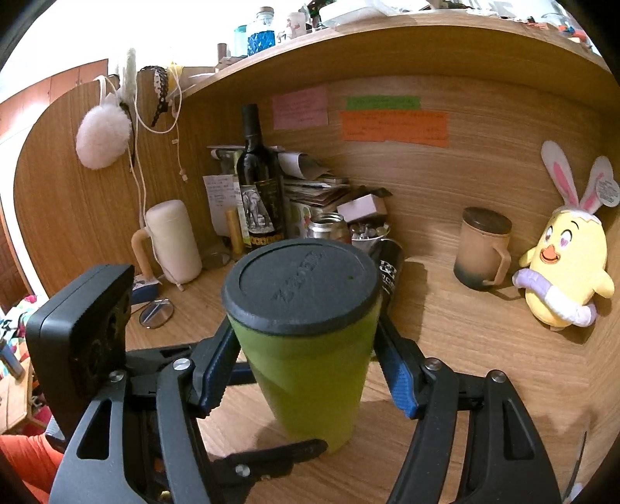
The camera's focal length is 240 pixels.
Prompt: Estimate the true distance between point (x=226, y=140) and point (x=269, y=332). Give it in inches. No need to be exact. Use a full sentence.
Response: Point (x=226, y=140) and point (x=269, y=332) sit about 22 in from each other.

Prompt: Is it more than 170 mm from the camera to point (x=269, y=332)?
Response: no

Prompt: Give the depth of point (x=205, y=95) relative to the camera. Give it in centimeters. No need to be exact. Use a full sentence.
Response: The camera is separated from point (x=205, y=95) by 36 cm.

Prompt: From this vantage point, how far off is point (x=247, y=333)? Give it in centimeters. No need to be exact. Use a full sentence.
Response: From where the picture was taken, point (x=247, y=333) is about 8 cm away.

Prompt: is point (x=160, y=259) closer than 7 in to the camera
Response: no

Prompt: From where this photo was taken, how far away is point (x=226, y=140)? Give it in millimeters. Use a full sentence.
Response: Point (x=226, y=140) sits 497 mm from the camera.

